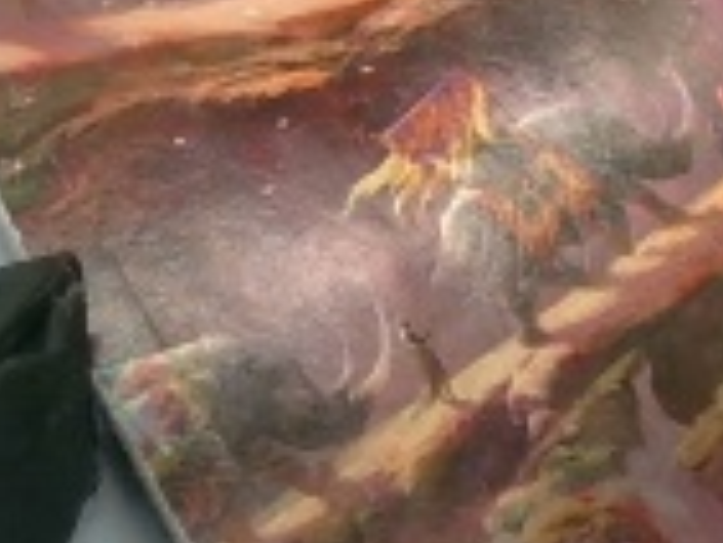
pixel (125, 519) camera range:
10.3 cm
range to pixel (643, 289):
11.7 cm
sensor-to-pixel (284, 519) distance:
9.9 cm
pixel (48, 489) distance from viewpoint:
8.1 cm
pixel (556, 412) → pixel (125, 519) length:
4.2 cm
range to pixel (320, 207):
11.5 cm
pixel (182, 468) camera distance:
10.0 cm
